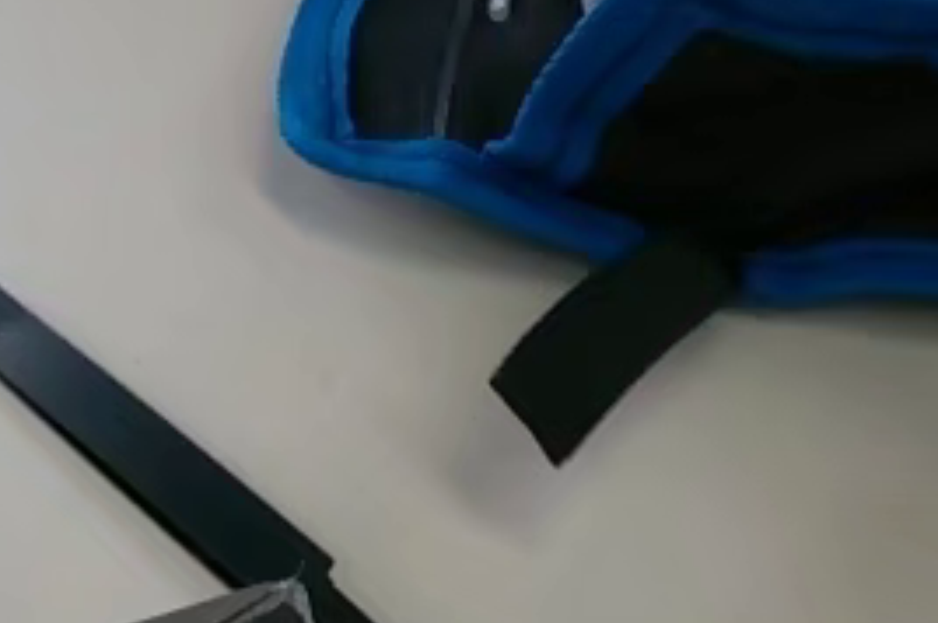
gripper aperture needed for the short black strap near (600, 341)? Give it in cm. Digits only.
Answer:
1.6
